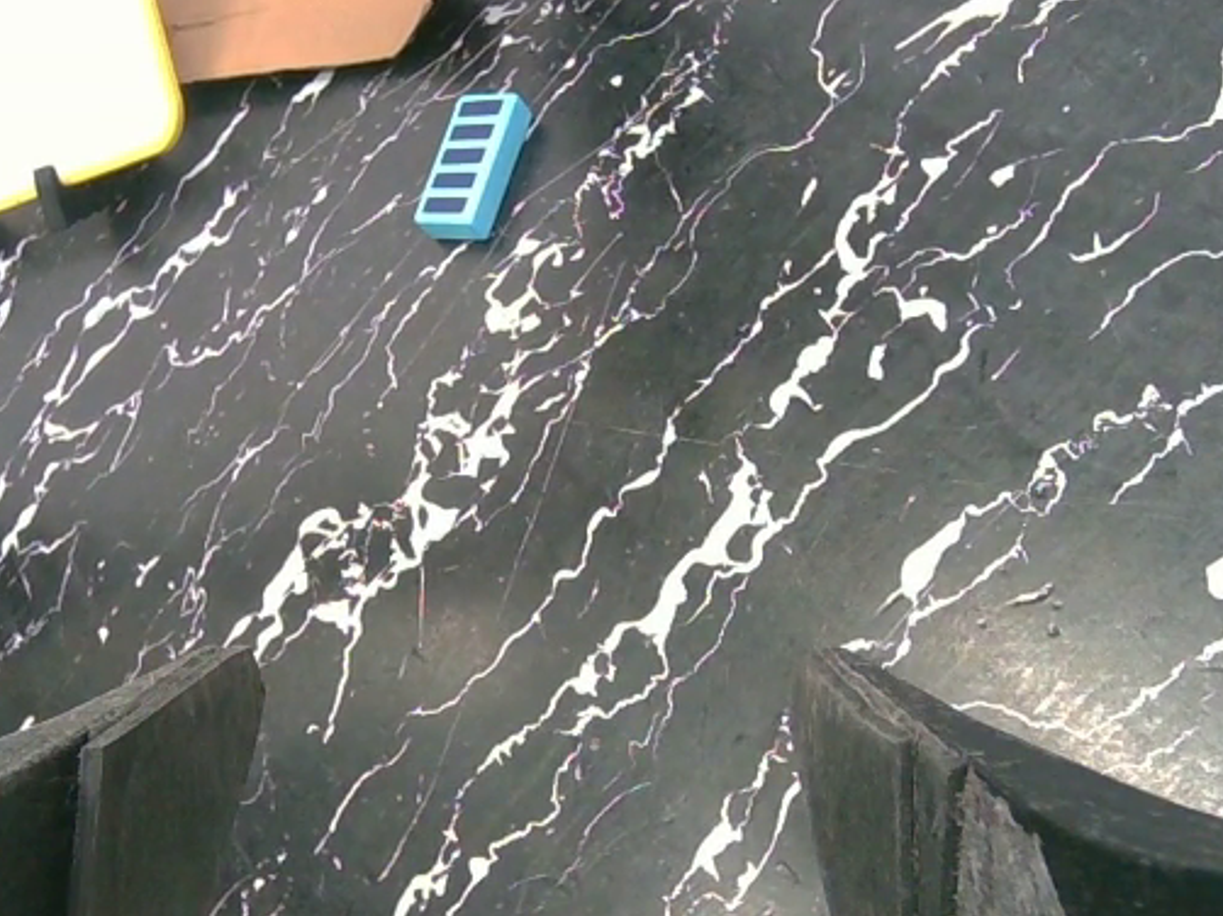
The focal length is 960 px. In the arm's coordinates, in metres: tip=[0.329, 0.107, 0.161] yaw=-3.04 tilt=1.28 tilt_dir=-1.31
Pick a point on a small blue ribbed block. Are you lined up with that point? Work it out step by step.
Small blue ribbed block: at (488, 125)
Going straight down, the gripper lands at: (767, 779)
Error right in the image ≈ -0.083 m
Error up in the image ≈ 0.256 m
Image right, in the arm's axes = (cos(yaw), sin(yaw)) = (cos(-3.04), sin(-3.04)) = (-0.995, -0.101)
Image up, in the arm's axes = (-sin(yaw), cos(yaw)) = (0.101, -0.995)
Move = error right × image right + error up × image up = -0.083 × (-0.995, -0.101) + 0.256 × (0.101, -0.995) = (0.108, -0.246) m
Target = tip + move = (0.329, 0.107) + (0.108, -0.246) = (0.437, -0.139) m
Distance to move = √(0.108² + (-0.246)²) = 0.269 m
Lined up (within 0.02 m)? 0.269 ≥ 0.02, so no
